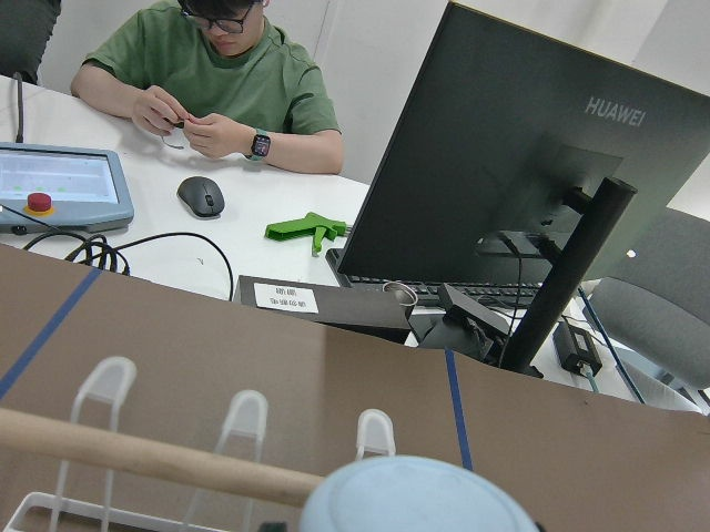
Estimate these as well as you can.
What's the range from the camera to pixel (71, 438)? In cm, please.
20.1

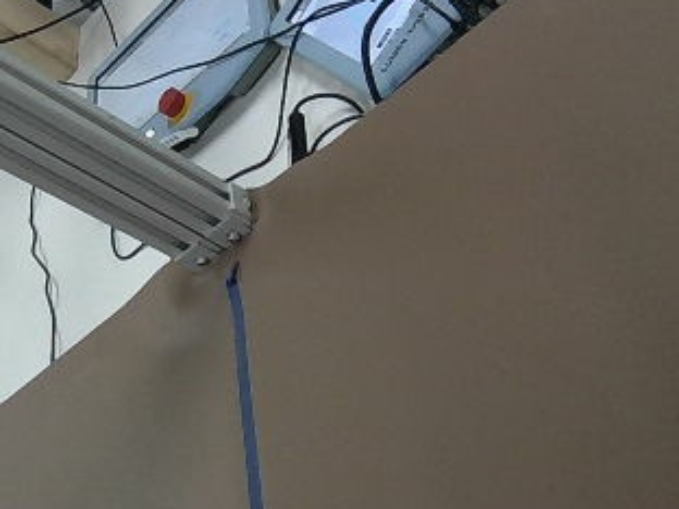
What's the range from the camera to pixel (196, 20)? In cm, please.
106.5

